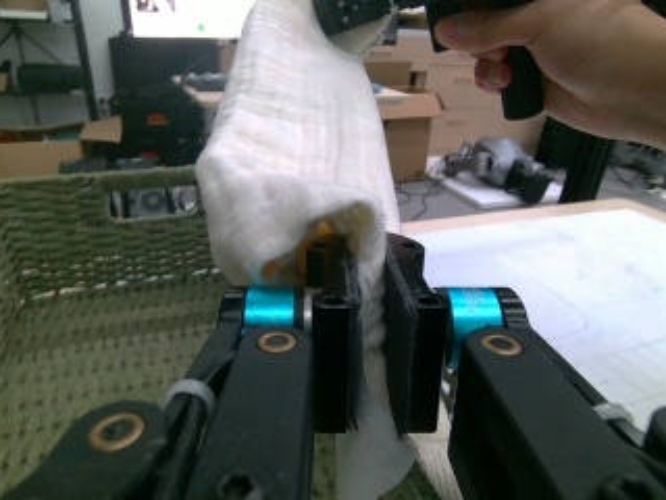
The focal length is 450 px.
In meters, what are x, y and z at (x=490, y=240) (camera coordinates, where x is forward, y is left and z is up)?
(0.600, -0.205, 0.012)

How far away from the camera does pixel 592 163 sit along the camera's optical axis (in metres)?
1.524

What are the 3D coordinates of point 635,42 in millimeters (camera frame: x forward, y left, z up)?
(229, -151, 103)

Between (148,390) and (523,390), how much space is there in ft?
1.038

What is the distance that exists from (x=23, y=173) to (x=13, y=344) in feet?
7.634

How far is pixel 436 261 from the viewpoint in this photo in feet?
1.772

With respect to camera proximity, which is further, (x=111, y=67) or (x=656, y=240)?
(x=111, y=67)

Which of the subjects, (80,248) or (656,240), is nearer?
(80,248)

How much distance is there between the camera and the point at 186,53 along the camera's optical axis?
2.675 metres

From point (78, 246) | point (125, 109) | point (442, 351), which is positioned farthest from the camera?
point (125, 109)

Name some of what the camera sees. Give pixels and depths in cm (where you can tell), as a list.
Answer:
- towel [302, 146]
- basket [40, 303]: 40.2 cm

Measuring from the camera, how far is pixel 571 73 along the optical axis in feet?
0.802

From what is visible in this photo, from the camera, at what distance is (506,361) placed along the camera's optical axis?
0.069m

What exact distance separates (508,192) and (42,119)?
2.916 meters

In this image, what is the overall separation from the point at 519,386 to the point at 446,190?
2.795 m

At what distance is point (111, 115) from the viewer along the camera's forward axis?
8.907 feet

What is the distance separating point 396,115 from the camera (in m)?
2.530

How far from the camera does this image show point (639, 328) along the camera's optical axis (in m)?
0.444
